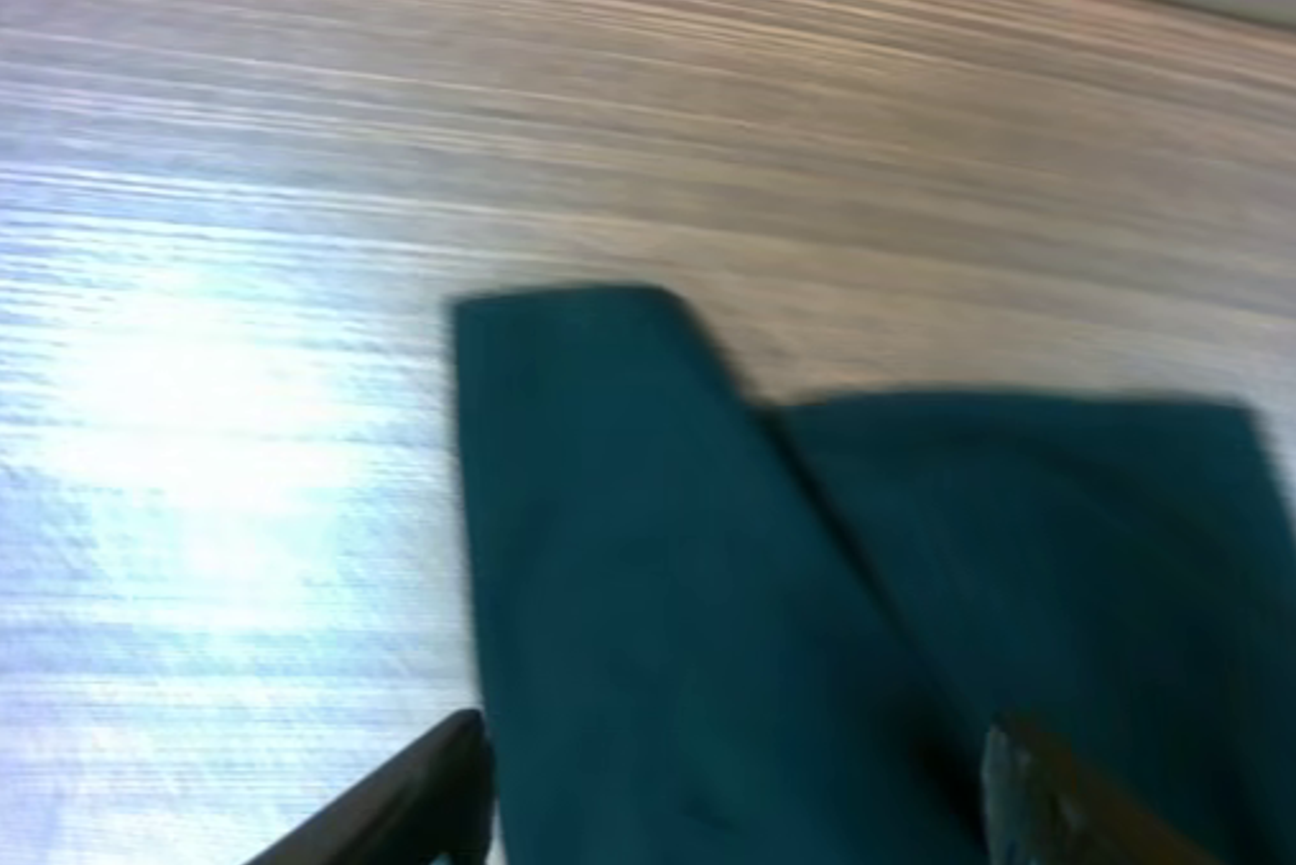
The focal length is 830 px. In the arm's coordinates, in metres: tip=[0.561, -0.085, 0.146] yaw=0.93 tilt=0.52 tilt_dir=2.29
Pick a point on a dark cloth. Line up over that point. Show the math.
Dark cloth: at (787, 585)
Spot straight below the gripper: (681, 600)
Error right in the picture ≈ 0.031 m
Error up in the picture ≈ 0.005 m
Picture right, in the arm's axes = (cos(yaw), sin(yaw)) = (cos(0.93), sin(0.93)) = (0.598, 0.802)
Picture up, in the arm's axes = (-sin(yaw), cos(yaw)) = (-0.802, 0.598)
Move = error right × picture right + error up × picture up = 0.031 × (0.598, 0.802) + 0.005 × (-0.802, 0.598) = (0.015, 0.028) m
Goal = tip + move = (0.561, -0.085) + (0.015, 0.028) = (0.576, -0.057) m
Distance to move = √(0.015² + 0.028²) = 0.032 m
Lined up to begin with (within 0.02 m)? 0.032 ≥ 0.02, so no
